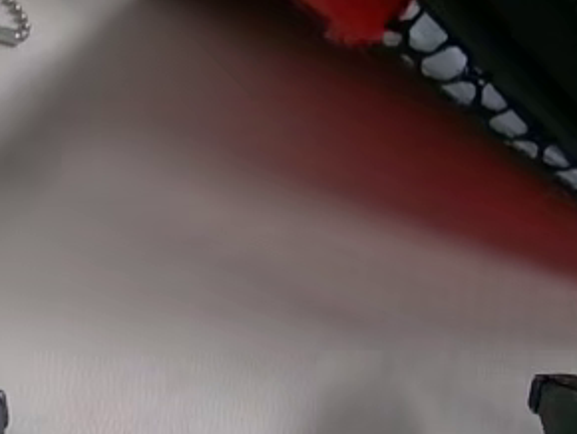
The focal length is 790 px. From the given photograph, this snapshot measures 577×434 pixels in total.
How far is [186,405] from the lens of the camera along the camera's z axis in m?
0.11

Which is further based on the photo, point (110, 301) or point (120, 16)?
point (120, 16)

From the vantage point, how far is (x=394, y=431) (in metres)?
0.12

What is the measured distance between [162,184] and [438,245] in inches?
2.10

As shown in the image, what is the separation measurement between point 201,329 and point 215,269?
13 mm

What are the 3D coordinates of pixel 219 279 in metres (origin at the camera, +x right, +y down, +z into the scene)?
(-0.012, 0.011, 0.132)

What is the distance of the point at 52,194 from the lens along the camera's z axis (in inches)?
5.17

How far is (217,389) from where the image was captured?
117 millimetres

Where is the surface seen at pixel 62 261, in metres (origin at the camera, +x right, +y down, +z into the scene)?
(-0.036, 0.007, 0.123)

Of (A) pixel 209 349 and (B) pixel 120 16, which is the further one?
(B) pixel 120 16

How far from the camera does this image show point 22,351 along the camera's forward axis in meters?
0.11

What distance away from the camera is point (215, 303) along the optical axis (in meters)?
0.13

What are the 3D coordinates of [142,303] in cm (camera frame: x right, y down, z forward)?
(-2.3, 1.4, 12.3)

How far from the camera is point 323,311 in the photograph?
0.13 m

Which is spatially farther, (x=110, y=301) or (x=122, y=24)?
(x=122, y=24)

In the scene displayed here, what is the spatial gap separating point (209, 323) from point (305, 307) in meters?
0.02

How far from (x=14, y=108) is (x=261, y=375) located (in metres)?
0.07

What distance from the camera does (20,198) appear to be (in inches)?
5.06

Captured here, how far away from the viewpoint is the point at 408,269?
147 mm

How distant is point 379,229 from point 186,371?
5.1cm
